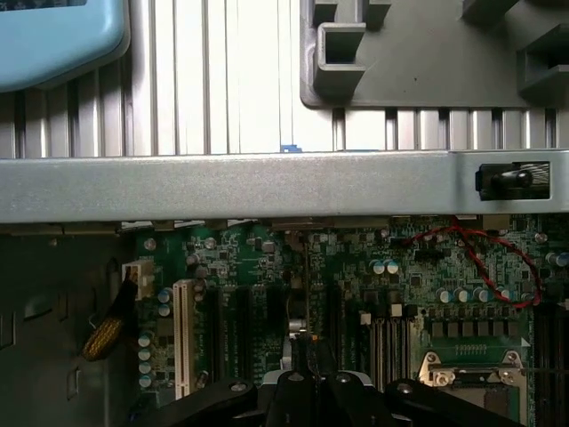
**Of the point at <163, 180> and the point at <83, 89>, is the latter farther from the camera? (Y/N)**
Y

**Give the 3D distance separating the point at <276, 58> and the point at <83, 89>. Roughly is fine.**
15 centimetres

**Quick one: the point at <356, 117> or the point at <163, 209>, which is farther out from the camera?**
The point at <356, 117>

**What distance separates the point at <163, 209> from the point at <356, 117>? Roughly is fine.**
20 centimetres

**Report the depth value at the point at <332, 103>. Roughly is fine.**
26 centimetres

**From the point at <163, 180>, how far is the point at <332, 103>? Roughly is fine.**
20 centimetres

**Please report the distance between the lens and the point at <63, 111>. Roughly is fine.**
26 centimetres

